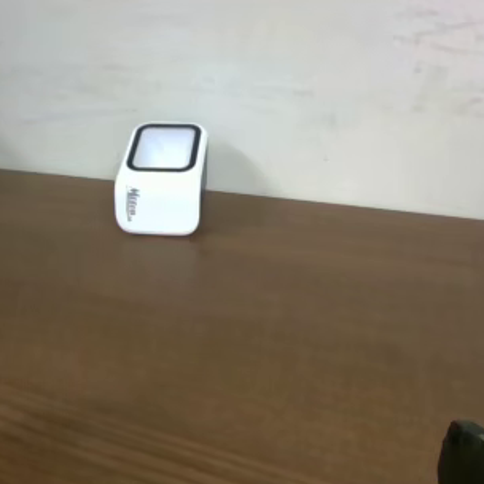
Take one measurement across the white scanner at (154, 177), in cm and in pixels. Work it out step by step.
Actual size ≈ 9.0 cm
Endpoints: (118, 176), (204, 180)
Size in the image = √((204 − 118)² + (180 − 176)²) = 86 px
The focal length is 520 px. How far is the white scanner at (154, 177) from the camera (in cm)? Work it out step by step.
Distance from the camera = focal length × actual size ÷ size in the image = 520 × 9.0 ÷ 86 = 54.4 cm
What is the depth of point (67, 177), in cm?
71.8
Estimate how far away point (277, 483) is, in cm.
28.4
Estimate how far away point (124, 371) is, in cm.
36.9
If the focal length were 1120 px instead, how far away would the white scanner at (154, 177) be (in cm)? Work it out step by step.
Distance from the camera = focal length × actual size ÷ size in the image = 1120 × 9.0 ÷ 86 = 117.2 cm
